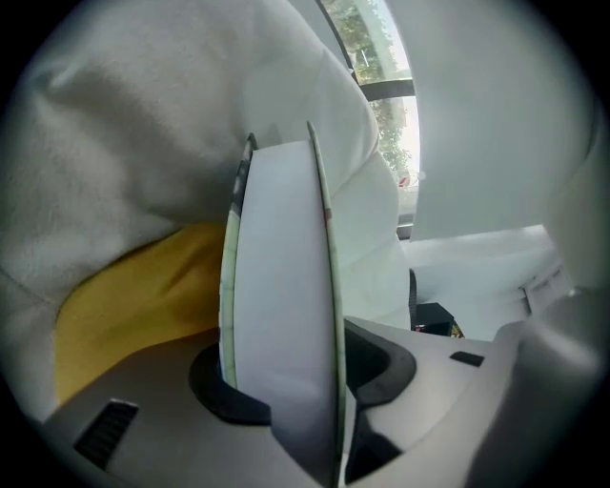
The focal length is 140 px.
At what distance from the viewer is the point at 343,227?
279mm

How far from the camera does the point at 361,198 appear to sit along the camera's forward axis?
0.267 m

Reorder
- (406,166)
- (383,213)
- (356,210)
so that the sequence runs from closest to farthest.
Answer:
(356,210) < (383,213) < (406,166)

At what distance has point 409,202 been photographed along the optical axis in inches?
30.02

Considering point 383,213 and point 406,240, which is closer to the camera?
point 383,213

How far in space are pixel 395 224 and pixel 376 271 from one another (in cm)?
14.0

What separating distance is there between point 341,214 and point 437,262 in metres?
0.973

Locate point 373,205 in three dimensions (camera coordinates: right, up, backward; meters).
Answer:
(0.146, 0.085, -0.287)

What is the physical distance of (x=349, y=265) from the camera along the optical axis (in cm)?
34.2

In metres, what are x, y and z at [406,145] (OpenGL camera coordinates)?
(0.496, 0.488, -0.534)

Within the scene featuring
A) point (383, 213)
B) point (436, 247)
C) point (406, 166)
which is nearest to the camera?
point (383, 213)

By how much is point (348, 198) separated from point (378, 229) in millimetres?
134

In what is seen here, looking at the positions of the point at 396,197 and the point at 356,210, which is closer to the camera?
the point at 356,210

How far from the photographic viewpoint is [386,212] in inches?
12.41

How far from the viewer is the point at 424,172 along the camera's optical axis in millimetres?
550

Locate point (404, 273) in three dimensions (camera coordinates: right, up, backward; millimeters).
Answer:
(330, -94, -419)

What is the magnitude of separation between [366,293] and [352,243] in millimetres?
157

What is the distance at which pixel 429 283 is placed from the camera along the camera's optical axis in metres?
0.983

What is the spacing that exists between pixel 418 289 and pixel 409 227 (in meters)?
0.623

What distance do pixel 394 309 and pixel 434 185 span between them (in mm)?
678

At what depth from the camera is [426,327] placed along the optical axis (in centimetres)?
92.6

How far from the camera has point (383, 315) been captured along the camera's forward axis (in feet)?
1.293
